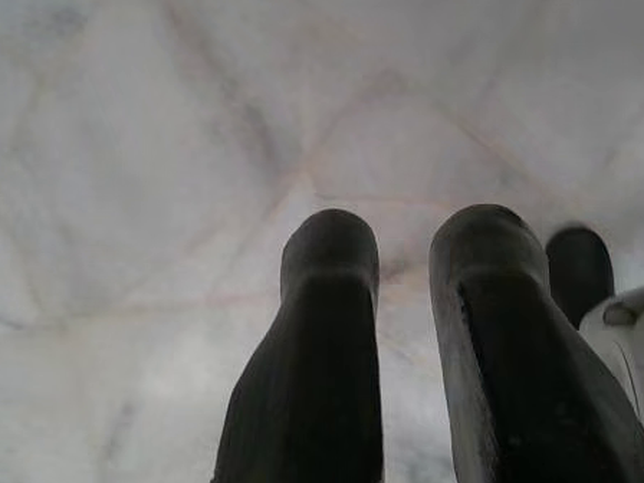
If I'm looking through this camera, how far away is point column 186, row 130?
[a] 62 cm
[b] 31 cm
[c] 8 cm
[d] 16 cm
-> a
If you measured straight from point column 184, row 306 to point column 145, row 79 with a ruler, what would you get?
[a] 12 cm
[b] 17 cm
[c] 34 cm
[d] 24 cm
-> d
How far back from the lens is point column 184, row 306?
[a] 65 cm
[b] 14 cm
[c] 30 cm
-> a
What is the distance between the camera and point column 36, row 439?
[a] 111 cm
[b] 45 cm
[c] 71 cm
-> c
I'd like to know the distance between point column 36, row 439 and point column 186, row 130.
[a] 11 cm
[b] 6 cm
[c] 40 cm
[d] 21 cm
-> c
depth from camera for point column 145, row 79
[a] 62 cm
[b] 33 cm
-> a
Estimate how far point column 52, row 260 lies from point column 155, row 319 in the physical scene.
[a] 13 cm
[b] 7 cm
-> a
